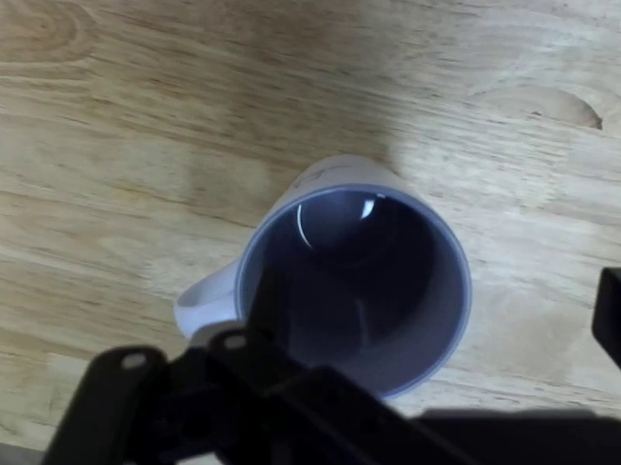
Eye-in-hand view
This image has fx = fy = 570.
### Looking at this photo, what's the depth of the mug at [358, 262]?
1. 169 millimetres 2. 623 millimetres 3. 324 millimetres 4. 88 millimetres
3

### Camera distance of point [98, 75]?
1. 55 millimetres 2. 99 millimetres 3. 313 millimetres 4. 176 millimetres
3

### How far is point [573, 86] from me, looking through this camera?
1. 302 millimetres 2. 629 millimetres
1

### If I'm looking through this camera, how far away is point [468, 47]?
1. 299 millimetres 2. 485 millimetres 3. 184 millimetres 4. 113 millimetres
1

### How far away does point [408, 79] sit from the point where this was shot?
1. 159 millimetres 2. 305 millimetres 3. 587 millimetres 4. 1130 millimetres
2

### Give the 3D distance separating the mug at [358, 262] and point [468, 47].
1. 62 millimetres 2. 131 millimetres 3. 90 millimetres 4. 191 millimetres
2

### does point [111, 368] sit closer to the lens than point [480, 265] does
1. Yes 2. No
1

### the depth at point [34, 315]?
1. 164 millimetres 2. 356 millimetres
2

